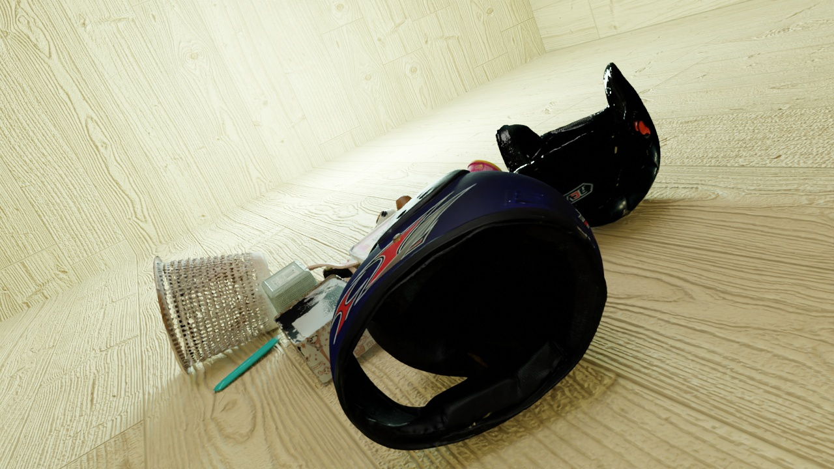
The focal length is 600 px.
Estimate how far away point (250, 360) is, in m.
1.030
